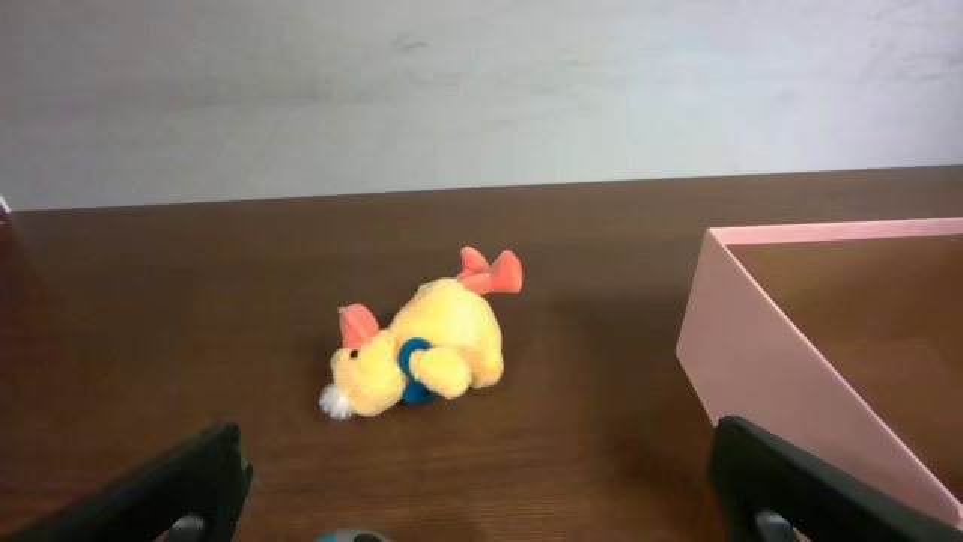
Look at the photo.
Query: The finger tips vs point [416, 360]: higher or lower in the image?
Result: lower
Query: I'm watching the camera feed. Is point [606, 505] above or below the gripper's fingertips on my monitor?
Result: below
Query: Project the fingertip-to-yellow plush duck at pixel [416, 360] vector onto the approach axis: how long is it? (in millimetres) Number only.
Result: 172
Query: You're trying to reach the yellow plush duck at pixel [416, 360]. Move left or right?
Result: left
